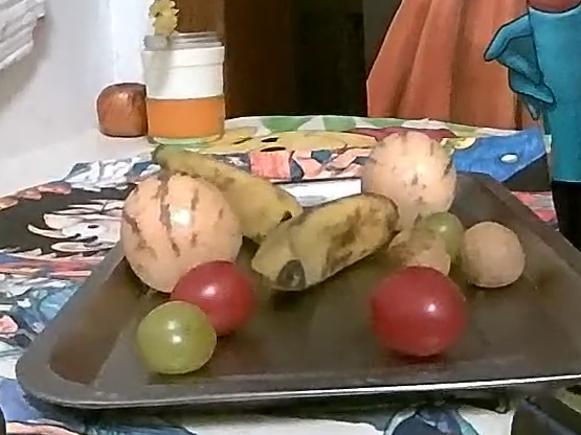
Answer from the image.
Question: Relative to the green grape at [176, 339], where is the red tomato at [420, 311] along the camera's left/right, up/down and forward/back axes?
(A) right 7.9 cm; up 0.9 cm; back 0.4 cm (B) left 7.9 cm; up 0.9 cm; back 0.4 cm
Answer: (A) right 7.9 cm; up 0.9 cm; back 0.4 cm

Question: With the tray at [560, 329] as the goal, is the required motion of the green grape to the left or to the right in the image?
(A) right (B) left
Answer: (A) right

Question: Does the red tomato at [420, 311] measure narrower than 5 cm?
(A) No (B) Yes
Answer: (B) Yes

